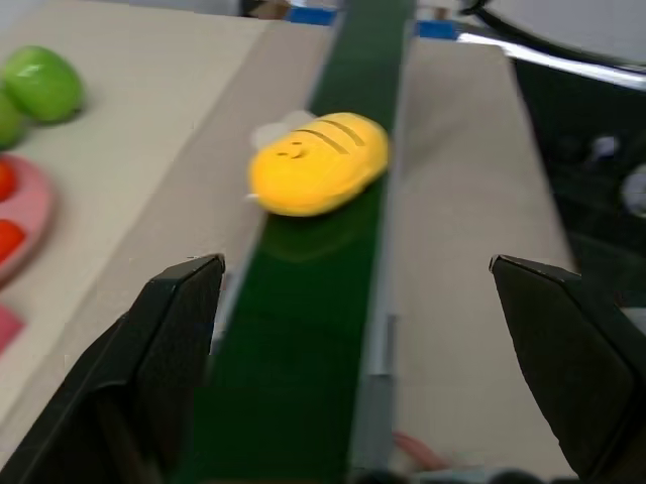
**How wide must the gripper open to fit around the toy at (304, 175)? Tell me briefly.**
Just about 5.5 cm.

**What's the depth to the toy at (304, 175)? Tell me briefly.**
Depth: 23.3 cm.

